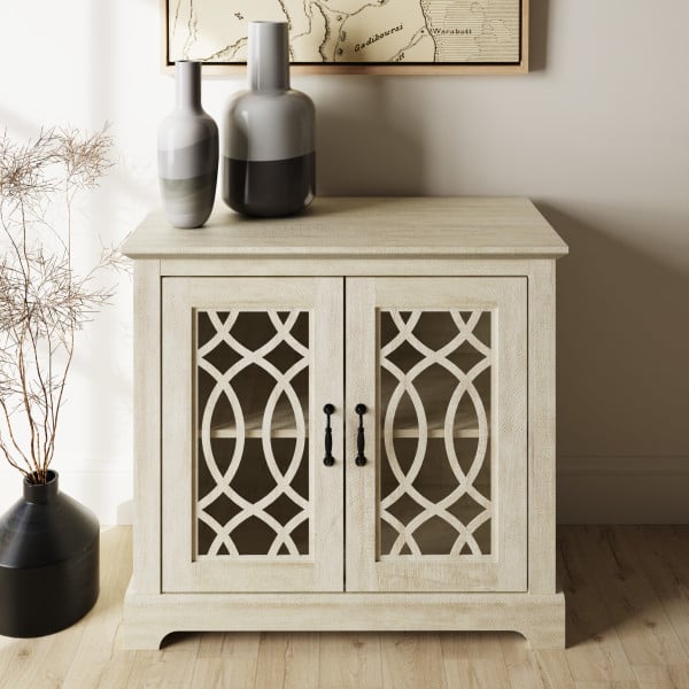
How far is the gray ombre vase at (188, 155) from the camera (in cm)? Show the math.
Opposite edges: (188, 60), (188, 229)
Real span ≈ 35.1 cm
Span in the image = 229 - 60 = 169 px
Focal length ≈ 1130 px
Distance from the camera = focal length · real span / span in the image = 1130 · 35.1 / 169 = 234.7 cm
